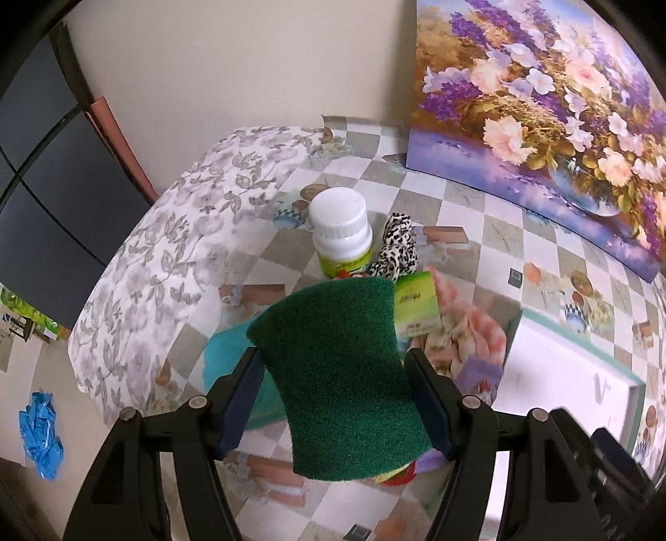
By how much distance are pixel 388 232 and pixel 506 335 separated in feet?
0.580

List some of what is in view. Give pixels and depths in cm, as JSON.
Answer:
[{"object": "green scouring sponge", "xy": [339, 375], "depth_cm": 10.4}]

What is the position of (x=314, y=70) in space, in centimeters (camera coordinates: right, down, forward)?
(-3.6, -43.6, 38.0)

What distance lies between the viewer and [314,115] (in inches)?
18.79

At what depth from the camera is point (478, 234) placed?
0.298 m

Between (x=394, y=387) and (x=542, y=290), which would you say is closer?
(x=394, y=387)

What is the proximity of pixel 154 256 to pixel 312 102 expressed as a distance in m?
0.447

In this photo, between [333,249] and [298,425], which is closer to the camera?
[298,425]

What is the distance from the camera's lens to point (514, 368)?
0.692ft

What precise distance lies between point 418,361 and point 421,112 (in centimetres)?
36.6

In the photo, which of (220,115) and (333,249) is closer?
(333,249)

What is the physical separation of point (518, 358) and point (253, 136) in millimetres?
659

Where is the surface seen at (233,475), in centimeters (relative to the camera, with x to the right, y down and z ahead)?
(-10.3, 20.0, 20.0)

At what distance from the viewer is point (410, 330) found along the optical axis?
0.217 metres

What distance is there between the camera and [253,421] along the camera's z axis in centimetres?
15.5

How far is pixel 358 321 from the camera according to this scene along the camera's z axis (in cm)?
11.0

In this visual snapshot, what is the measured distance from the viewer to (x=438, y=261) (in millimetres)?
289

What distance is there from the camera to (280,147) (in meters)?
0.463
